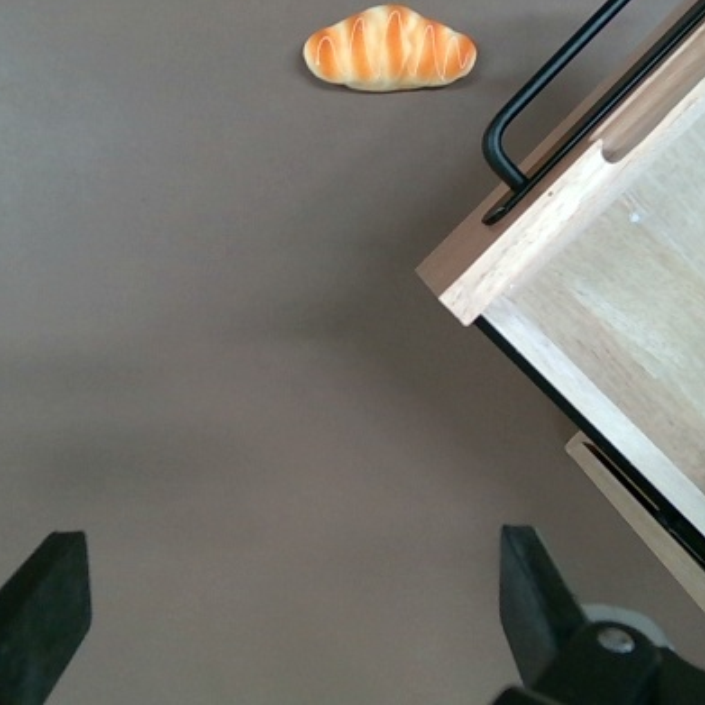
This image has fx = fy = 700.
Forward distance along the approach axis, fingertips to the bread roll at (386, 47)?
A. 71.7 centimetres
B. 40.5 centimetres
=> B
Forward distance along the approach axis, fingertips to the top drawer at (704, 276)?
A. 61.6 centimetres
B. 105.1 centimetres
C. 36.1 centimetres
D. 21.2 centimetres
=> D
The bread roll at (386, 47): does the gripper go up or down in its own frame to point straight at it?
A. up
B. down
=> A
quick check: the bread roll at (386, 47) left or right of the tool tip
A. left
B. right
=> B
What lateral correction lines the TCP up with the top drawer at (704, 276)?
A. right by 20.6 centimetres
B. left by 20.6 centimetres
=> A
